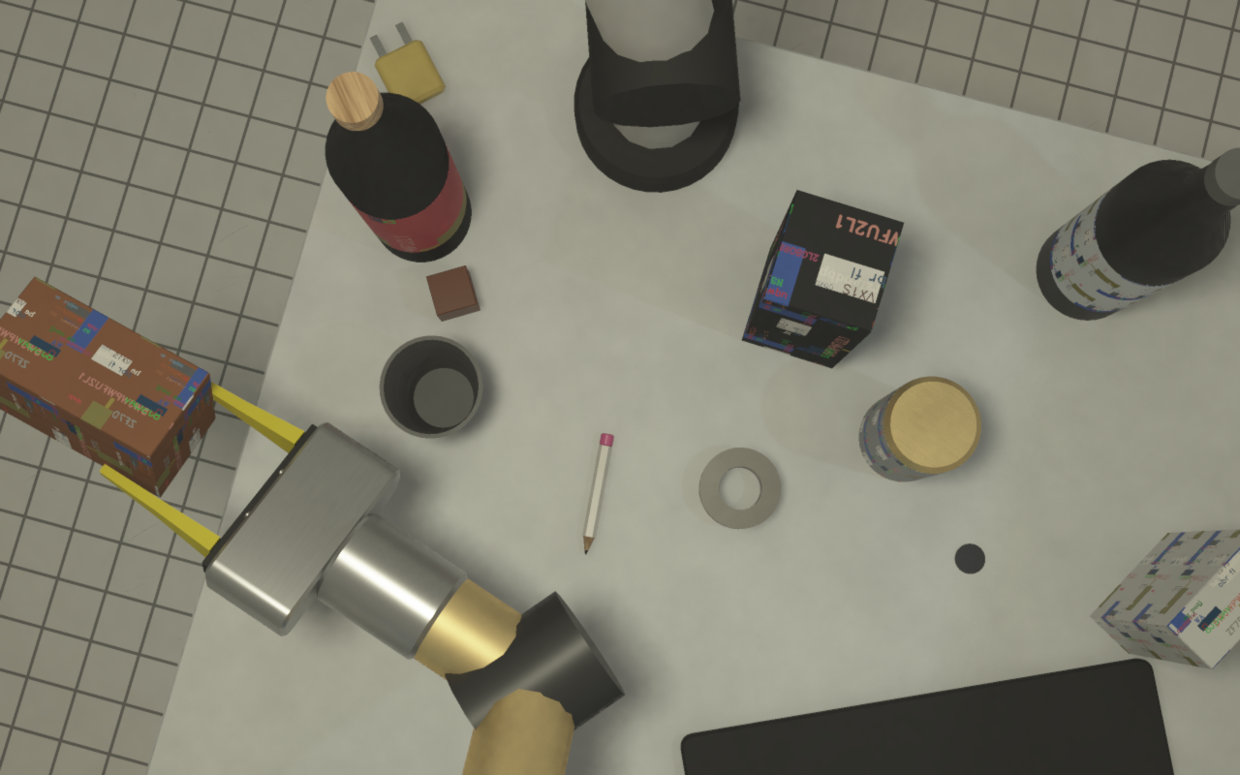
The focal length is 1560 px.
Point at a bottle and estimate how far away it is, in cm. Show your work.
Location: (395, 170)
Edges: (348, 200), (439, 129)
Size in pixels = sqrt((439 - 348)**2 + (200 - 129)**2) = 115 px
Physical size ~ 7.4 cm
Distance = focal length * physical size / size in pixels = 1560 * 7.4 / 115 = 100.4 cm
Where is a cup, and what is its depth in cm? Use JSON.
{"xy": [431, 387], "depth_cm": 116.8}
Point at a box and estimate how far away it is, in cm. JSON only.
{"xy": [101, 387], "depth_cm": 94.7}
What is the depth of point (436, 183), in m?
1.01
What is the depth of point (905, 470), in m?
1.07
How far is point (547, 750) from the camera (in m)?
0.91
